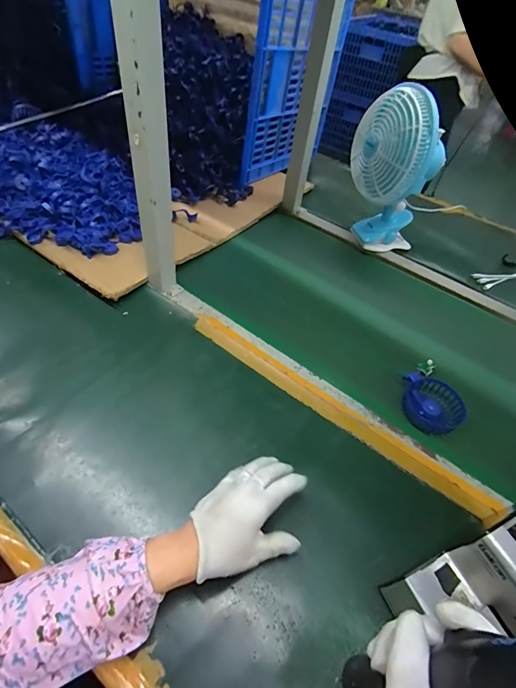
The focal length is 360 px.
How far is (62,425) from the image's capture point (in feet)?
1.609

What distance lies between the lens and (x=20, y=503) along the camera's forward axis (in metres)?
0.426

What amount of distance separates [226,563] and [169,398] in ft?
0.791

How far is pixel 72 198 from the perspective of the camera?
74.2 centimetres

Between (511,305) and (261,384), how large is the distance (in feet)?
1.852

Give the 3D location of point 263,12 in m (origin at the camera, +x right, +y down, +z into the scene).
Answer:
(0.011, -0.623, 0.683)

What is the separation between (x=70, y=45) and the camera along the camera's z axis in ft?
3.187

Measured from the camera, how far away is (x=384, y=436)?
1.710 feet

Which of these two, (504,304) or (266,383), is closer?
(266,383)

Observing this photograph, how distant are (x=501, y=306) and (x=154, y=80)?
0.714 m

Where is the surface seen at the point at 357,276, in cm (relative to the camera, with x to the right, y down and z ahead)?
(21.1, -14.4, 77.5)

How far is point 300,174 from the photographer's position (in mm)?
828

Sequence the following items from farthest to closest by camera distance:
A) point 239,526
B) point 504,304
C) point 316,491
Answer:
1. point 504,304
2. point 316,491
3. point 239,526

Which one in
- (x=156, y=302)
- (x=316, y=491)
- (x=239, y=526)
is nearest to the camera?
(x=239, y=526)

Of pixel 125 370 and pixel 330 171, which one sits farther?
pixel 330 171

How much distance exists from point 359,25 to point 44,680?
2973 mm

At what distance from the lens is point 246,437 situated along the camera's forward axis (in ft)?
1.653

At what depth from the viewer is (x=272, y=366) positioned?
587 mm

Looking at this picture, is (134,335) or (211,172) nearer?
(134,335)

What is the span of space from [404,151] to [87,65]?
0.939m

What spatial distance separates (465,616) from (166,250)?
1.941 ft

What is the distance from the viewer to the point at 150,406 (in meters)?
0.521

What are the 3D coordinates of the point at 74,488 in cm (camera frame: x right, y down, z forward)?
(-22.3, 17.6, 44.3)
